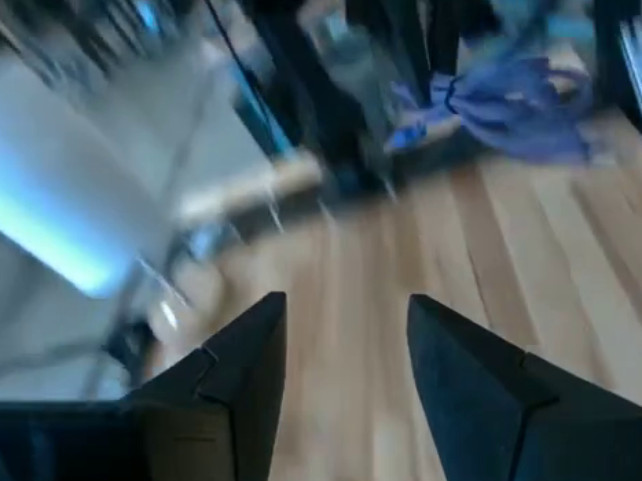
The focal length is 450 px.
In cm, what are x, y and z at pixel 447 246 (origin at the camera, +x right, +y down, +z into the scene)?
(16.3, 0.8, 58.0)

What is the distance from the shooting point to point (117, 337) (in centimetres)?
72.0

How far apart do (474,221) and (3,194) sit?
0.553 metres

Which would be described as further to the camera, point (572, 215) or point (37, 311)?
point (37, 311)

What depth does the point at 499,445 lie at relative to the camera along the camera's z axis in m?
0.066

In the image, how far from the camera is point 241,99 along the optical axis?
7.294 feet

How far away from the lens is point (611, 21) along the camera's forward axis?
1.698 ft

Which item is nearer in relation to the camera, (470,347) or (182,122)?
(470,347)

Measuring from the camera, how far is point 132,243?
21.39 inches

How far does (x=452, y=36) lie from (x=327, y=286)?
0.449 metres

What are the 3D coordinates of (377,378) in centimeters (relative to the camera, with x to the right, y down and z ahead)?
(6.3, 15.6, 50.2)

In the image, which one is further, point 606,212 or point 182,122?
point 182,122

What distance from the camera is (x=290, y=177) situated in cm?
82.7

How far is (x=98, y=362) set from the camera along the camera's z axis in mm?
2187

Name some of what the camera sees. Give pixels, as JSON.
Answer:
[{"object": "cable", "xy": [510, 99]}]

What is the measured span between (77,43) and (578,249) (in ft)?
18.618

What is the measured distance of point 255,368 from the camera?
0.069 m

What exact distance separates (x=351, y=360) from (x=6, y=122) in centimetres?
44.6
